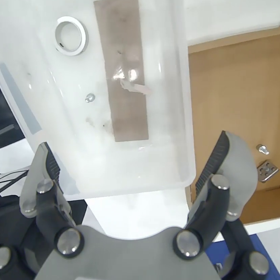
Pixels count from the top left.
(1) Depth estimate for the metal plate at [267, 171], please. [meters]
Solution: 0.318 meters or so.
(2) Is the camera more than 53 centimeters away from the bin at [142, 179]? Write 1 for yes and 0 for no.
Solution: 0
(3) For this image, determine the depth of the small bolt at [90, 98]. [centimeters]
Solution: It's about 25.7 centimeters away.
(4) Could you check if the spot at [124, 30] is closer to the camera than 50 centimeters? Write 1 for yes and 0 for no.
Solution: 1
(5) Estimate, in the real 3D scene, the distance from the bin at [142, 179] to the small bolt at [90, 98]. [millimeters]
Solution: The distance is about 191 millimeters.
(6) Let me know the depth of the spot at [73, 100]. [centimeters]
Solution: Depth: 25.7 centimeters.
